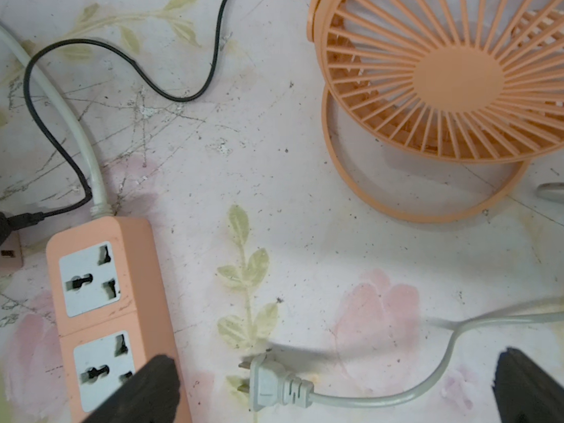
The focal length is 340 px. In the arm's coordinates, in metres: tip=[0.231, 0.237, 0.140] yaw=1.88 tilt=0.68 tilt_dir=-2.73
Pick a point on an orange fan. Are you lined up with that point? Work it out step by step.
Orange fan: pixel (482, 28)
Going straight down, the gripper lands at: (350, 304)
Offset right in the image ~ 0.052 m
Offset up in the image ~ 0.105 m
Image right, in the arm's axes = (cos(yaw), sin(yaw)) = (cos(1.88), sin(1.88)) = (-0.304, 0.953)
Image up, in the arm's axes = (-sin(yaw), cos(yaw)) = (-0.953, -0.304)
Move = offset right * image right + offset up * image up = 0.052 * (-0.304, 0.953) + 0.105 * (-0.953, -0.304) = (-0.116, 0.018) m
Goal = tip + move = (0.231, 0.237) + (-0.116, 0.018) = (0.115, 0.255) m
Length of the move = sqrt((-0.116)**2 + 0.018**2) = 0.117 m
Lined up (within 0.02 m)? 0.117 >= 0.02, so no
